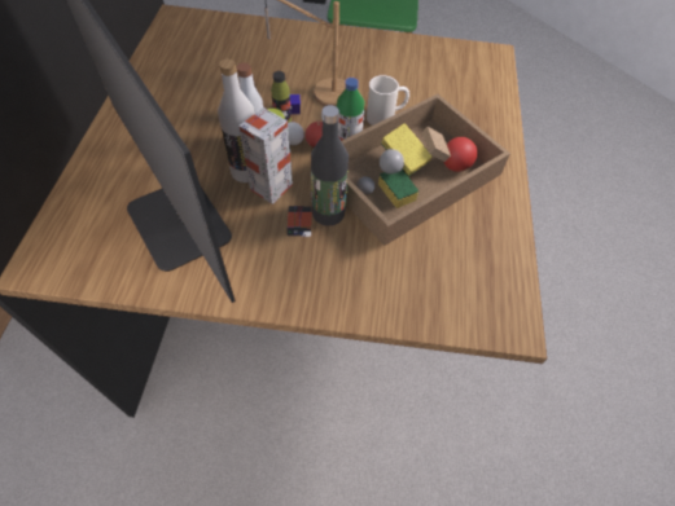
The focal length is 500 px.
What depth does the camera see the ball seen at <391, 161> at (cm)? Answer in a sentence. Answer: I'd say 112.5 cm.
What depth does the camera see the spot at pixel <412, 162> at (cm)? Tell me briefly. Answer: About 116.6 cm.
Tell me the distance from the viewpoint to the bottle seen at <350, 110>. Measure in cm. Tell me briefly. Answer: Maybe 116.2 cm.
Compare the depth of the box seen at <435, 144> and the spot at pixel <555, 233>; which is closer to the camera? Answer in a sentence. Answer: The box seen at <435, 144> is in front.
